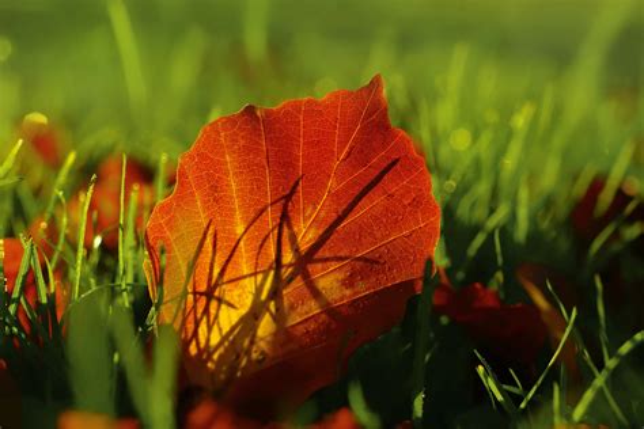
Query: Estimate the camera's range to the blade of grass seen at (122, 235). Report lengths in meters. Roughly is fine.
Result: 0.29 m
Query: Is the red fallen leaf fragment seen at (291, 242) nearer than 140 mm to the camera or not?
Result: nope
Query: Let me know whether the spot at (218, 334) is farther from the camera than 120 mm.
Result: yep
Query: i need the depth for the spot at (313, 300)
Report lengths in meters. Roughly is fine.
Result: 0.26 m
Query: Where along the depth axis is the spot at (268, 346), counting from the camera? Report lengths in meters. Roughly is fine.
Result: 0.26 m
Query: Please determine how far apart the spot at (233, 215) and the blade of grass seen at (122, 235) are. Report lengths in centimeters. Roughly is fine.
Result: 4 cm
